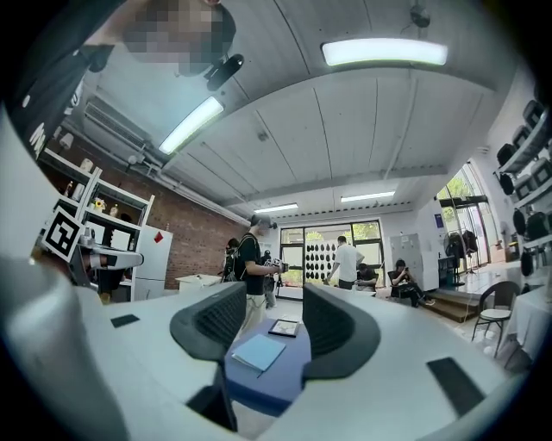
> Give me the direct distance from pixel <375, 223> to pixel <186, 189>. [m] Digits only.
5.81
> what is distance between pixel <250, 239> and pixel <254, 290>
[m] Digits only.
0.52
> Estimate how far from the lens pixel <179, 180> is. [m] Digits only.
2.98
